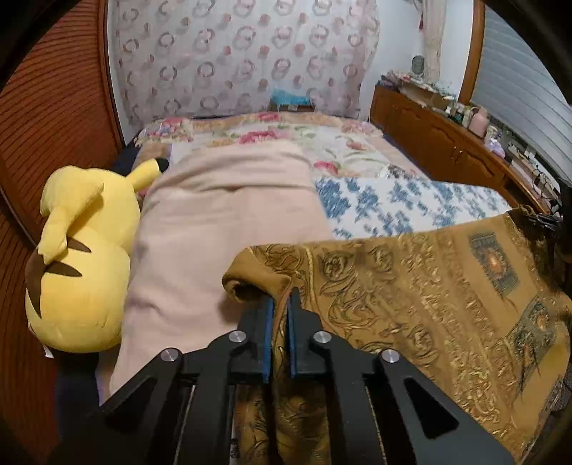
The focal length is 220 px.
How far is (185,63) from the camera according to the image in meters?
1.20

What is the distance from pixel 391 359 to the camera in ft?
0.20

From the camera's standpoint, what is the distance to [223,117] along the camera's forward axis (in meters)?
1.12

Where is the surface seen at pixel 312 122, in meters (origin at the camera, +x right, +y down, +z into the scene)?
(0.177, -0.674, 1.116)

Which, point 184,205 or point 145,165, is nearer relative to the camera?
point 184,205

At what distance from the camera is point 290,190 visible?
0.18m

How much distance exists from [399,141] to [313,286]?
6.636 feet

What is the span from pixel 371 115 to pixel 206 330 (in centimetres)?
241.3

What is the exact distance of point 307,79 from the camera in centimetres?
153.6

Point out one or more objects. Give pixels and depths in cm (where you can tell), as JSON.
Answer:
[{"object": "wooden wardrobe", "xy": [47, 118]}, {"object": "mustard-gold patterned cloth", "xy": [422, 286]}, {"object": "yellow plush toy", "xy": [79, 250]}, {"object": "pink folded blanket", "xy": [215, 229], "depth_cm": 15.6}]

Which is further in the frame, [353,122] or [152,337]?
[353,122]

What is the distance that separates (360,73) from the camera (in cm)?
148.7

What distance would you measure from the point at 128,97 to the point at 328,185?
202.9 centimetres

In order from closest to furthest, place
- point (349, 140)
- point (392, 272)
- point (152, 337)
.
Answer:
point (152, 337) → point (392, 272) → point (349, 140)

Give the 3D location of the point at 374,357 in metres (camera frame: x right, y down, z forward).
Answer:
(0.034, 0.042, 0.068)

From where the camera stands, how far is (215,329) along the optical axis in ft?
0.39

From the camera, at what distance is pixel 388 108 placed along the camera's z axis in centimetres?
161.8

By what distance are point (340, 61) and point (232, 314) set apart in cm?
212.3
